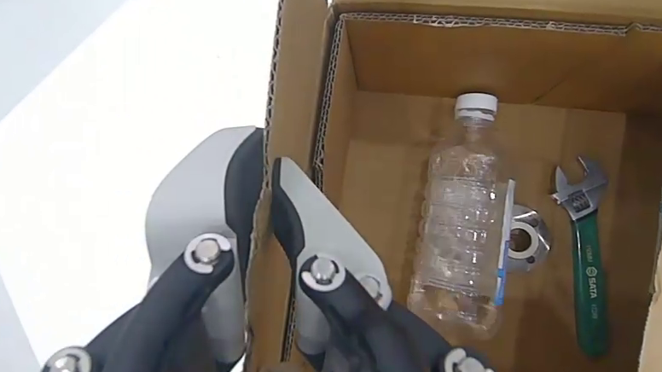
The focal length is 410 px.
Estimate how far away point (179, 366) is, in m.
0.079
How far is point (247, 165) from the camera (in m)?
0.120
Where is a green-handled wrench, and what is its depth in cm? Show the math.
Position in the image: (587, 275)
Edges: (579, 157), (581, 350)
Apparent size = √((581 - 579)² + (350 - 157)²) = 193 px
Physical size ≈ 13.5 cm
Distance from the camera = focal length · physical size / apparent size = 410 · 13.5 / 193 = 28.7 cm
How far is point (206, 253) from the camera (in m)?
0.090
